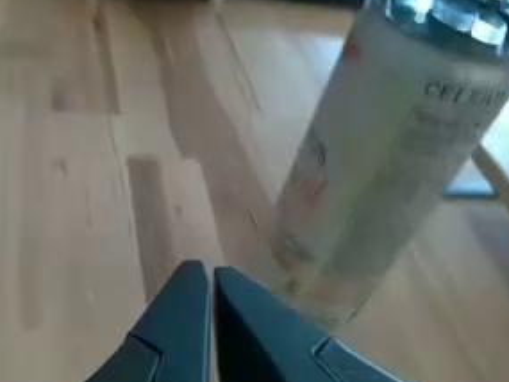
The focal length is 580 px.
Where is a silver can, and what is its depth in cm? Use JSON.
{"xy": [433, 61], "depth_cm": 17.3}
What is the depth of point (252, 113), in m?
0.401
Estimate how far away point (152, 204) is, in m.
0.321
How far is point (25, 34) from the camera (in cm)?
41.9
